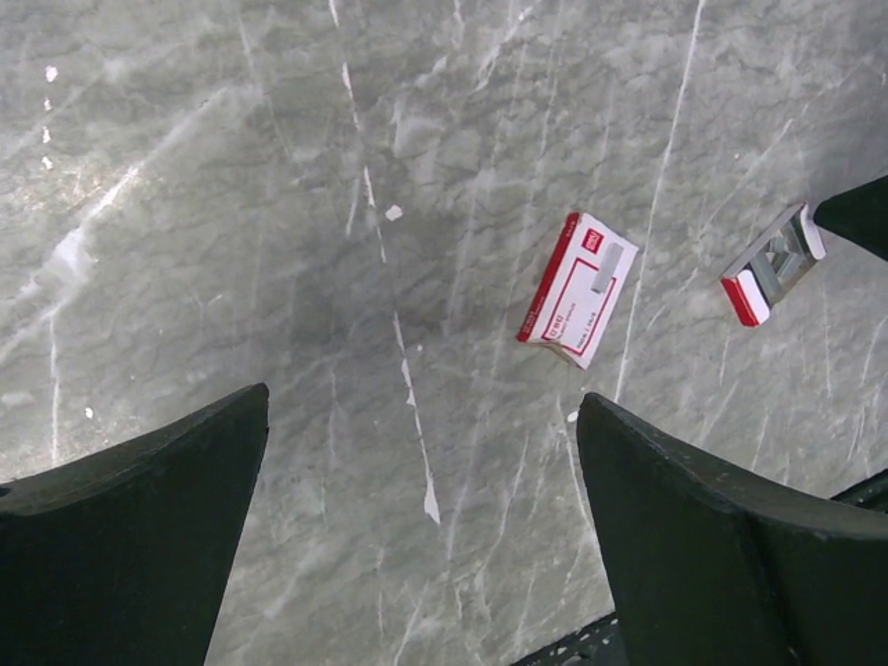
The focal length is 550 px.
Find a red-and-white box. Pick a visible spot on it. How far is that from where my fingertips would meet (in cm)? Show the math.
Where the fingertips would meet: at (420, 401), depth ≈ 14.9 cm
Red-and-white box: at (584, 278), depth ≈ 26.2 cm
Ahead = object depth - fingertip depth = 26.2 - 14.9 = 11.3 cm
Right of the fingertips ≈ 7.5 cm
Down from the fingertips ≈ -4.6 cm
Straight-line distance = sqrt(ahead^2 + right^2 + down^2) = sqrt(11.3^2 + 7.5^2 + (-4.6)^2) = 14.3 cm
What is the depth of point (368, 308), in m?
0.237
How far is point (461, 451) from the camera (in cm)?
26.7
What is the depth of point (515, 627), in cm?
30.0
